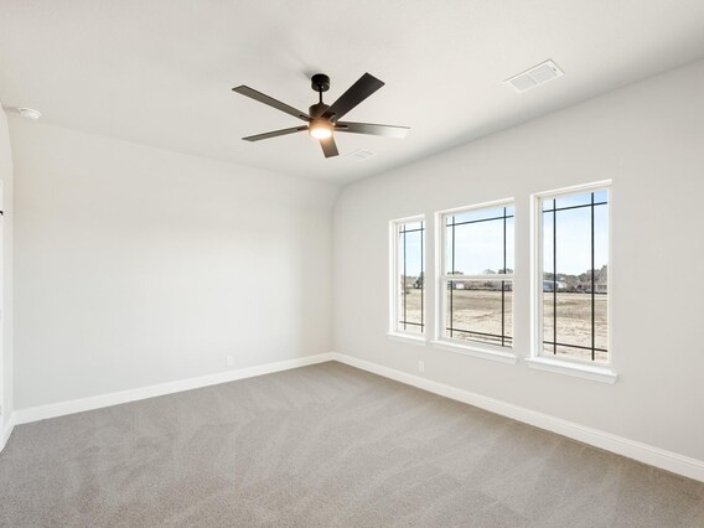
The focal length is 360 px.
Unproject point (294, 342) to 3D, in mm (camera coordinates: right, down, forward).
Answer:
(-901, 1226, 5557)

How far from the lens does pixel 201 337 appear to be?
4.61 metres

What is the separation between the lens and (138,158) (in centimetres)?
395

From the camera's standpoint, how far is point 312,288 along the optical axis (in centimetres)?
583

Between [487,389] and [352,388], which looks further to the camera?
[352,388]

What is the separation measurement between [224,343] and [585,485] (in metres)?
4.09

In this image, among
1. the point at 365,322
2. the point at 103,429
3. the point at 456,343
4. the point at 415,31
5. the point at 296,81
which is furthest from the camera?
the point at 365,322

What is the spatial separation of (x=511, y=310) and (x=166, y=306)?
400 centimetres

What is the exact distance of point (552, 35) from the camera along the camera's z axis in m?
2.23

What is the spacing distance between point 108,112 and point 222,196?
1758 mm

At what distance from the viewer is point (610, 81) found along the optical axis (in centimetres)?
278

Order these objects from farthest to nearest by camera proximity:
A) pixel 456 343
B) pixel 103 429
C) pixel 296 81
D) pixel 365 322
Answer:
1. pixel 365 322
2. pixel 456 343
3. pixel 103 429
4. pixel 296 81

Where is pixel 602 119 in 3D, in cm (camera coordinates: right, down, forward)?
(207, -119, 300)

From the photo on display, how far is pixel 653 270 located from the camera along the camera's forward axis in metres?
2.74

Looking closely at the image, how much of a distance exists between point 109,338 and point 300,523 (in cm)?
310

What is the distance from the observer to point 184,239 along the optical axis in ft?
14.7

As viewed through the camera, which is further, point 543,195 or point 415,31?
point 543,195

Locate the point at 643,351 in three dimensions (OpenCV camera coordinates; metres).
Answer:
(2.23, 0.67, 2.78)

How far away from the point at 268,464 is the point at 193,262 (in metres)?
2.78

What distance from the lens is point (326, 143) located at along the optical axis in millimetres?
2847

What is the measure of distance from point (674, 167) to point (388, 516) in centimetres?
312

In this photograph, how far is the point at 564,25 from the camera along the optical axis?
2144 millimetres
